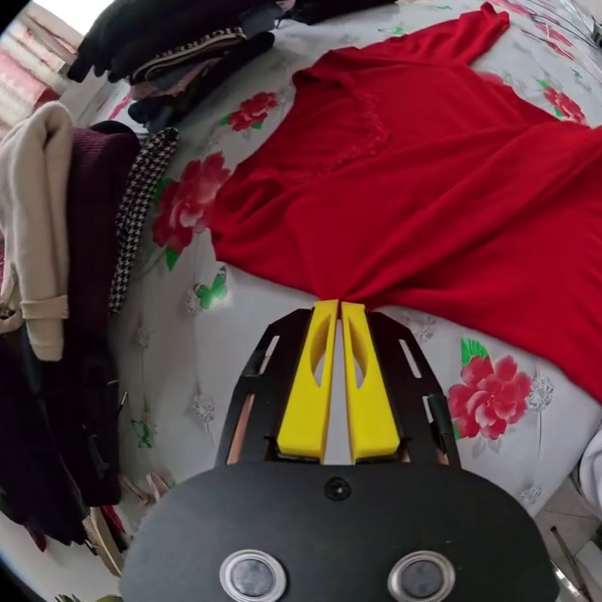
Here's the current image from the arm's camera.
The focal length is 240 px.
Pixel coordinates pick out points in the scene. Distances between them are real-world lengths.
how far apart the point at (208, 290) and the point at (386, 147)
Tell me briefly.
Looks like 0.225 metres.
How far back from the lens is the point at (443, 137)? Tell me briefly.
About 0.167 metres.
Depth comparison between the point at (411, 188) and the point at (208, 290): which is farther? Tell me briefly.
The point at (208, 290), by depth.
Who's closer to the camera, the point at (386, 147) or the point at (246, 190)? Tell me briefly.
Going with the point at (386, 147).
